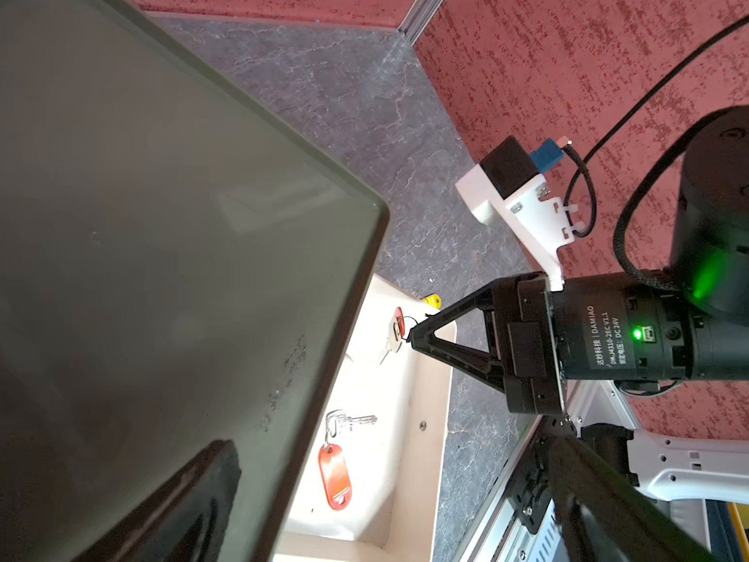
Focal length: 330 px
Q: How far should the end effector advance along its axis to be level with the red-tagged key at (332, 466) in centimetres? No need to be exact.
A: 11
Q: can u tell if the red-tagged key at (332, 466) is left or right of gripper
A: left
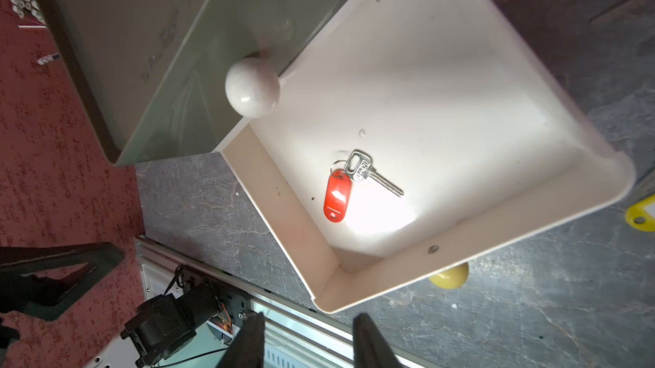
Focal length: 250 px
Q: How far should the end effector advance along its axis to be level with the yellow knob in centimetres? No need to be exact.
A: 7
Q: can u tell if the red-tagged key is left or right of gripper
A: right
